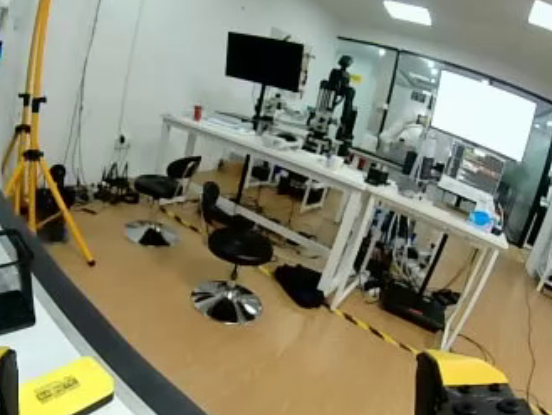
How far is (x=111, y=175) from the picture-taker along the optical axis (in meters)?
2.821

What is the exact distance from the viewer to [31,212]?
1.534 metres

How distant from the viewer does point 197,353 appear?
139.6 cm

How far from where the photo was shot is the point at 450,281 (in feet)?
9.548

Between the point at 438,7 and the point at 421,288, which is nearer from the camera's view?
the point at 421,288

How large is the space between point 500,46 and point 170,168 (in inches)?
184.41

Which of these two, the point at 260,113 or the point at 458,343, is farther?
the point at 260,113

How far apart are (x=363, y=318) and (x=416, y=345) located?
0.371 metres

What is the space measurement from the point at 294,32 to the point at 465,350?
423.3 cm

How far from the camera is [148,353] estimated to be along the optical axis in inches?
51.50

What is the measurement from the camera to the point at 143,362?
35.8cm

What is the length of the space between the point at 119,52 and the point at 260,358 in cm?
248.0

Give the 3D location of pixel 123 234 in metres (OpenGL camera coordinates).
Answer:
(-0.994, -0.180, -2.160)

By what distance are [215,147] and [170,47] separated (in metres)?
1.393

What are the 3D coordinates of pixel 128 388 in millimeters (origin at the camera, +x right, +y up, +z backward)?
(-147, -192, -311)

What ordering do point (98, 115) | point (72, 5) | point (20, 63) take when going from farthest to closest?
point (98, 115), point (72, 5), point (20, 63)

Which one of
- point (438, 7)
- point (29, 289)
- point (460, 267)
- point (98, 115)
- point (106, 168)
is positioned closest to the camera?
point (29, 289)

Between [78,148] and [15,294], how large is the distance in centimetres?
255.9

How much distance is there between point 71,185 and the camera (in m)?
2.366

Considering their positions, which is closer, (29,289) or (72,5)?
(29,289)

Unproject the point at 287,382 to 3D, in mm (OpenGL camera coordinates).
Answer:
(72, -735, -1374)

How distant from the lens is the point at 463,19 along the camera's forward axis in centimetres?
353.2

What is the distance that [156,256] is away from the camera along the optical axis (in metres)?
2.044
